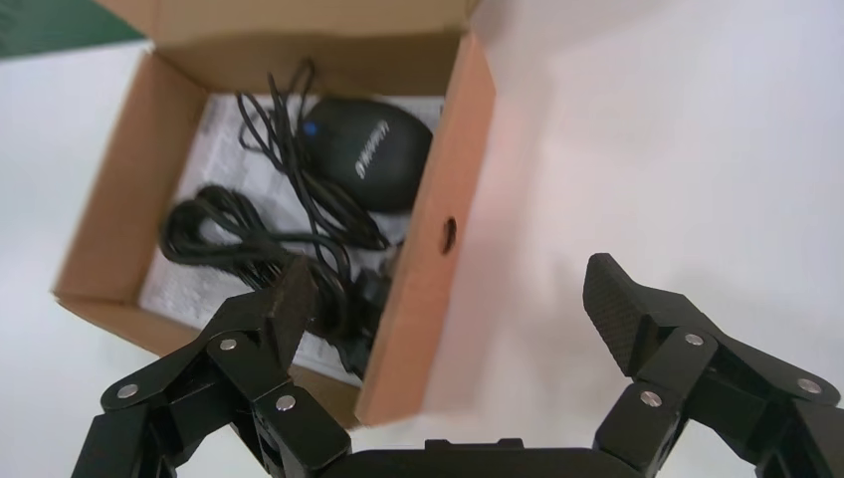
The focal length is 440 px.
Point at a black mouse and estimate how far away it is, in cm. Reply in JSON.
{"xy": [364, 138], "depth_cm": 23.6}
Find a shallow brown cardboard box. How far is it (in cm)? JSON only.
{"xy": [391, 47], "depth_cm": 23.4}
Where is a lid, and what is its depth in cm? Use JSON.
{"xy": [174, 20], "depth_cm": 29.0}
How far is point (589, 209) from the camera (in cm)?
21.7
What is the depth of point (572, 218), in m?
0.219
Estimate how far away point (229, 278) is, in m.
0.291
